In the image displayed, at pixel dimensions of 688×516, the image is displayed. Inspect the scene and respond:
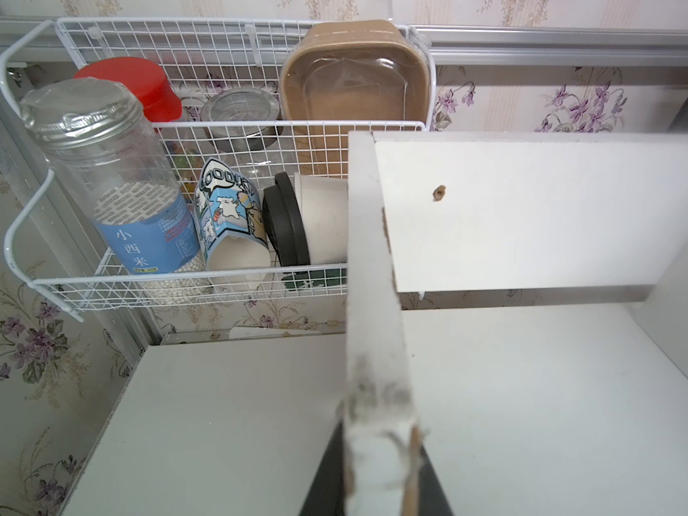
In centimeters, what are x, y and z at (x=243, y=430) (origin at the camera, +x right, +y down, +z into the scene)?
(-12.1, 20.1, 41.5)

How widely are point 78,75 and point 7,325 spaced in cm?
26.9

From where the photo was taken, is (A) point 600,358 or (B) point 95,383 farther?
(B) point 95,383

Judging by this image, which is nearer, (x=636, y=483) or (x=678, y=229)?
(x=636, y=483)

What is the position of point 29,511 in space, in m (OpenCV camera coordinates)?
(-0.334, 0.256, 0.384)

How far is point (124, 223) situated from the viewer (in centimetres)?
23.2

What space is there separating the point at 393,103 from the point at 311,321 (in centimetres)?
38.4

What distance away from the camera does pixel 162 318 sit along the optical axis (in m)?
0.556

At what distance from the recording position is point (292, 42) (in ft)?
0.996

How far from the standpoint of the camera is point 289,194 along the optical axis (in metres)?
0.252

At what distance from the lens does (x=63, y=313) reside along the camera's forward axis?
435 mm

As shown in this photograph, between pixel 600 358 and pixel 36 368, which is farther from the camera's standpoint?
pixel 36 368

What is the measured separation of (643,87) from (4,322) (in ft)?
2.549

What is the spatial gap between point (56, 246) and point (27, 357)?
0.120 meters

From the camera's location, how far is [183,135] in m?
0.275

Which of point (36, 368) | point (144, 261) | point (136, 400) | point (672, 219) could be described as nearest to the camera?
point (672, 219)

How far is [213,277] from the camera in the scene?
25.9 centimetres

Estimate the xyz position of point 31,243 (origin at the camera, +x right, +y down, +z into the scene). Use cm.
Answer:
(-34.9, -1.6, 40.0)

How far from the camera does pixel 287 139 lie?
0.912ft

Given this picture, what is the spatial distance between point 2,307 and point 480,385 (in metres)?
0.468

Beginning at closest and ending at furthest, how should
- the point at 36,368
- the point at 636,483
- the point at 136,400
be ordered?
the point at 636,483 → the point at 36,368 → the point at 136,400

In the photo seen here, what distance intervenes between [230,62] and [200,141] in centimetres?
9.3

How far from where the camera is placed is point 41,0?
12.94 inches
